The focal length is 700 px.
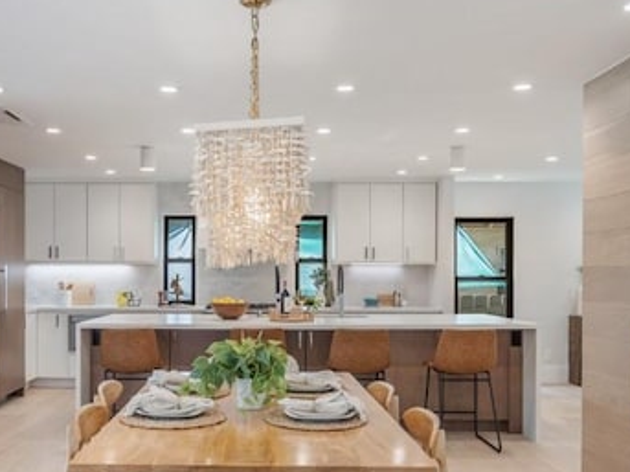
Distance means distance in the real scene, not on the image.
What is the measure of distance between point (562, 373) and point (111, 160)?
19.0 ft

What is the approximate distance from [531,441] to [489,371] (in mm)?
658

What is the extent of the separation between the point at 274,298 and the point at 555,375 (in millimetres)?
3458

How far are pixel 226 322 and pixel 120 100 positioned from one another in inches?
77.5

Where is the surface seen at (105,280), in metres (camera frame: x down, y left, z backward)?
(0.53, 2.52, -8.19)

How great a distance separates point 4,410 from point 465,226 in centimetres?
557

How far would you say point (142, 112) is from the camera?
4801mm

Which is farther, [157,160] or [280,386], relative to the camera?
[157,160]

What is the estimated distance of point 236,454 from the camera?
2.23 metres

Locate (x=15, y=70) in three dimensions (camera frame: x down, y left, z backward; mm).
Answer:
(-918, 1660, -3756)

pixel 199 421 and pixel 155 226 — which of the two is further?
pixel 155 226

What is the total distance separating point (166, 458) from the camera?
216 cm

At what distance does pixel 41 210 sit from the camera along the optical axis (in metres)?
7.90

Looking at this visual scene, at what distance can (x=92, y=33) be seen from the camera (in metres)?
3.22

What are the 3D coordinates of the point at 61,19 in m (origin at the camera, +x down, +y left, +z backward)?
(-0.96, 1.12, -3.02)

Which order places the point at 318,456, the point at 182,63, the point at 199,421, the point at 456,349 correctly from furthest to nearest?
the point at 456,349
the point at 182,63
the point at 199,421
the point at 318,456

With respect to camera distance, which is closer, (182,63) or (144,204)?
(182,63)

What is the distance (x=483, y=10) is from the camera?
309 centimetres

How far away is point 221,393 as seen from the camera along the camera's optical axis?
3.35m

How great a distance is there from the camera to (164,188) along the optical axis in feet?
26.6

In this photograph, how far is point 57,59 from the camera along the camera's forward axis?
358 cm

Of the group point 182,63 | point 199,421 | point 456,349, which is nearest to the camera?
point 199,421

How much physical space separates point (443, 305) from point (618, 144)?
4.39m
